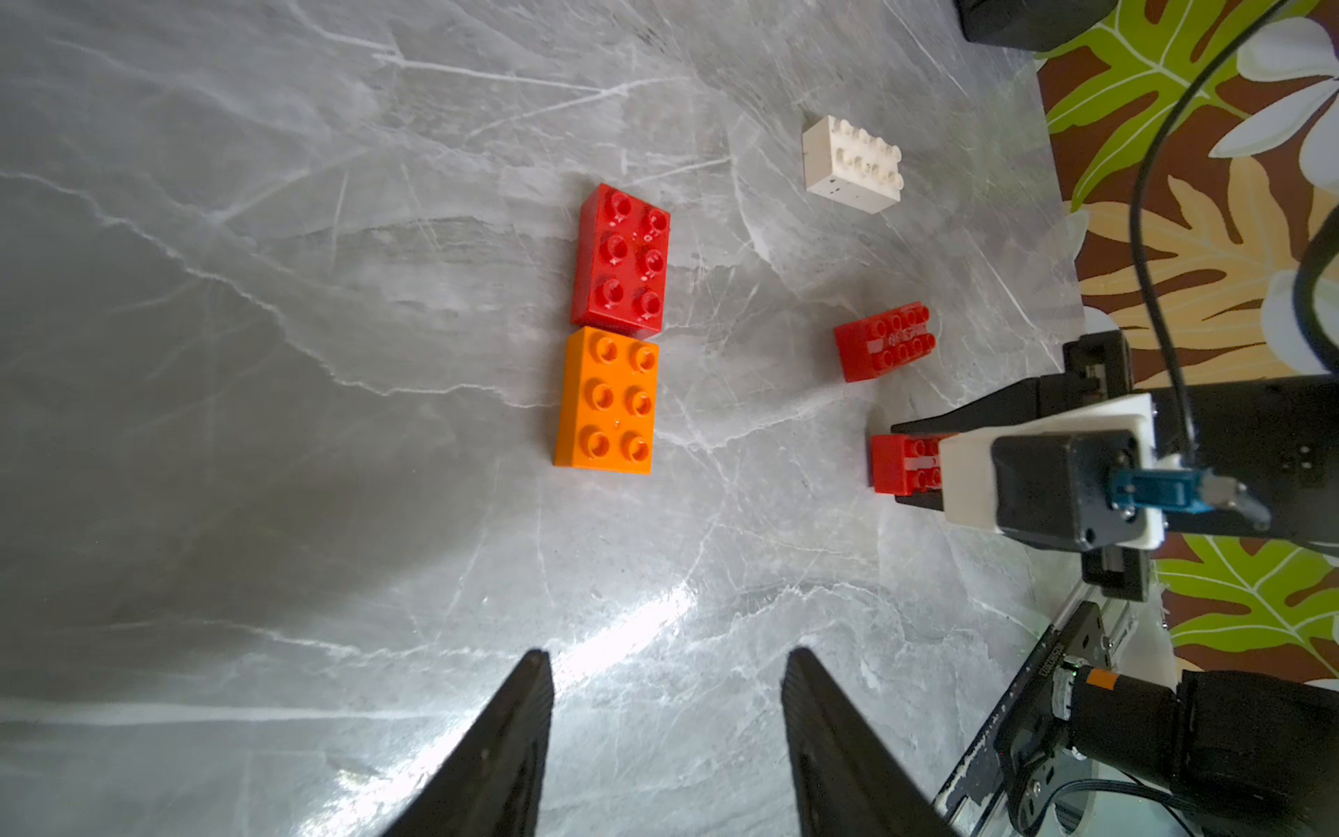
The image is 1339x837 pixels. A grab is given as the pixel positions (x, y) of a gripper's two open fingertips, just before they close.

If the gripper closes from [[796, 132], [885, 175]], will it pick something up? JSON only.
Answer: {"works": true}

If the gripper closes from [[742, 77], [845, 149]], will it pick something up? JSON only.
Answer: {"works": false, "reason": "finger_hits_object"}

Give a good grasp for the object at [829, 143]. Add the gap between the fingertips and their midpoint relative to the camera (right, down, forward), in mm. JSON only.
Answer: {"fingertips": [[835, 112], [858, 236]], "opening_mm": 71, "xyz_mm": [110, -135, 284]}

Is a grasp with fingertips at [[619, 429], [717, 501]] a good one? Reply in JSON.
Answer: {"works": false, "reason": "finger_hits_object"}

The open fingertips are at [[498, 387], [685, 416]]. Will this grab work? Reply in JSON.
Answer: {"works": true}

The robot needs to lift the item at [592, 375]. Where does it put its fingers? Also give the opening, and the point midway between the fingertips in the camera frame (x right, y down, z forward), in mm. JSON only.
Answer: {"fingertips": [[534, 393], [660, 416]], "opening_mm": 54, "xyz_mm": [-25, -3, 185]}

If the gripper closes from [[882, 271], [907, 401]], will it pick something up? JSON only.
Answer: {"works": true}

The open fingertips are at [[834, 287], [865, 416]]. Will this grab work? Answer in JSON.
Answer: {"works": true}

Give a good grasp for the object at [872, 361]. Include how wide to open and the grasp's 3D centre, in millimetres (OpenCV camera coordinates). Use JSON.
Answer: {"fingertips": [[868, 296], [888, 387]], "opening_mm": 53, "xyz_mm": [130, -41, 288]}

